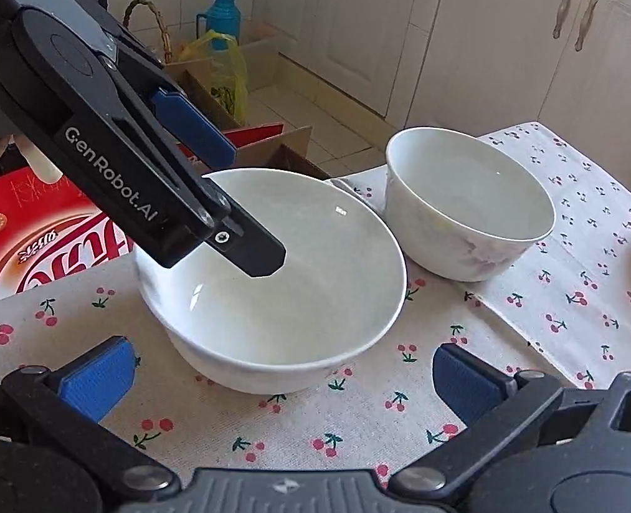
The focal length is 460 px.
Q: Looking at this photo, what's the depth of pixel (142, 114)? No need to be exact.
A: Its depth is about 136 millimeters.
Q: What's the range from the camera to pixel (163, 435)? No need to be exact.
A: It's about 177 millimeters away.
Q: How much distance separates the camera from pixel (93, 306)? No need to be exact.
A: It's about 214 millimeters away.
